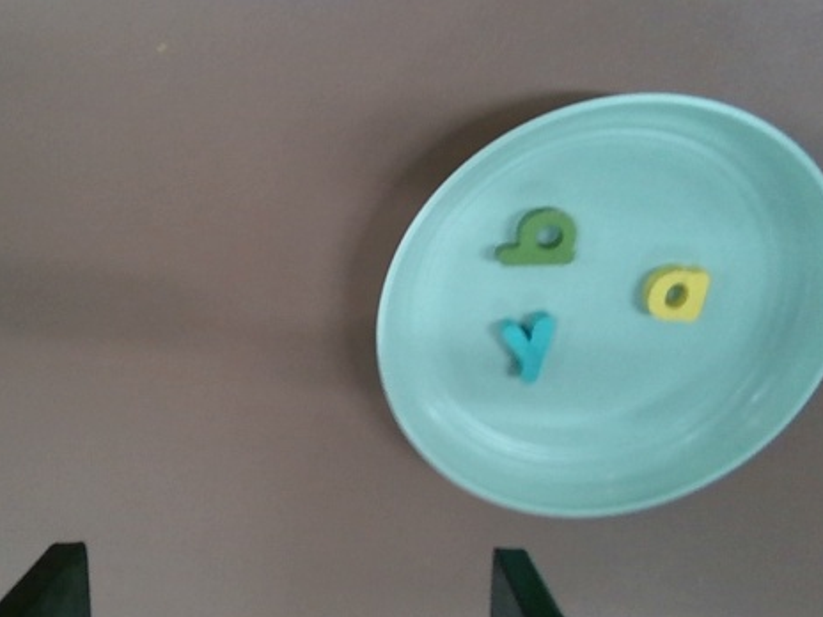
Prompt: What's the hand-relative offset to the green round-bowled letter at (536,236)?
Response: 3.7 inches right; 3.0 inches up; 5.4 inches forward

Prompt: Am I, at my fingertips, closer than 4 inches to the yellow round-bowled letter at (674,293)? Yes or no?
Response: No

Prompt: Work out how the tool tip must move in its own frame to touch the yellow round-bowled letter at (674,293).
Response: 6.3 inches right; 2.0 inches up; 5.8 inches forward

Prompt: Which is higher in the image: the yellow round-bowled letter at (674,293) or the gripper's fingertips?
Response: The yellow round-bowled letter at (674,293)

